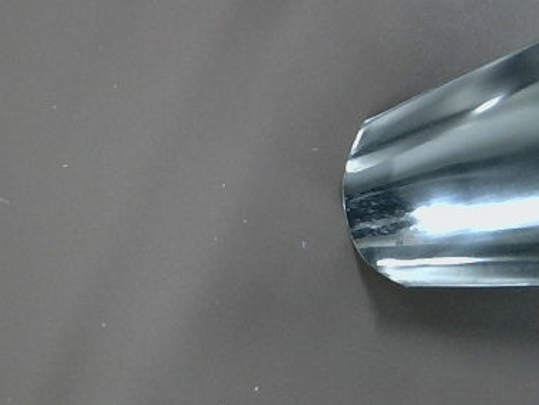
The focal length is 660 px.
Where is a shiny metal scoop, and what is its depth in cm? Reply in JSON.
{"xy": [523, 173], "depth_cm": 26.8}
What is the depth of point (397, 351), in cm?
27.5
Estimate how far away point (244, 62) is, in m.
0.32
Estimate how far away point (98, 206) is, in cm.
30.5
